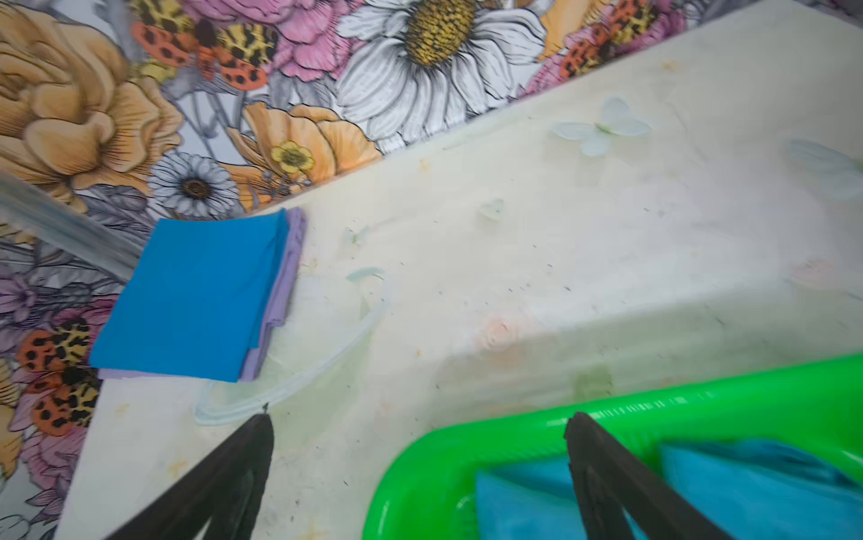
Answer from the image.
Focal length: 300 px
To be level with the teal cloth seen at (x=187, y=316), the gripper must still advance 258 millimeters.
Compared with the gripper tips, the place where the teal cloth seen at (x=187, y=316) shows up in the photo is higher.
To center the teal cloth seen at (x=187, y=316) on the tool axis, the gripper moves 294 millimeters left and 145 millimeters down.
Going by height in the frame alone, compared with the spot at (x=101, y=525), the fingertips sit higher.
